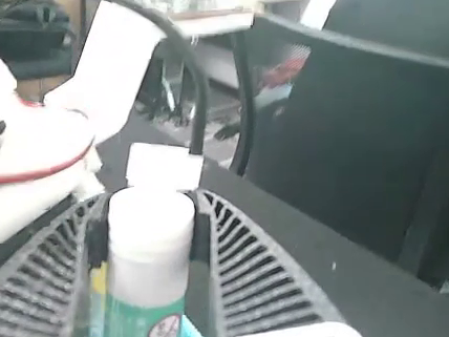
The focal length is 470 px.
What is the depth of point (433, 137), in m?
0.672
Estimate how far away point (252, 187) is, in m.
0.602
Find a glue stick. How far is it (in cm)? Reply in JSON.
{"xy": [150, 220], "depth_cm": 11.8}
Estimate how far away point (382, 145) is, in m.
0.726
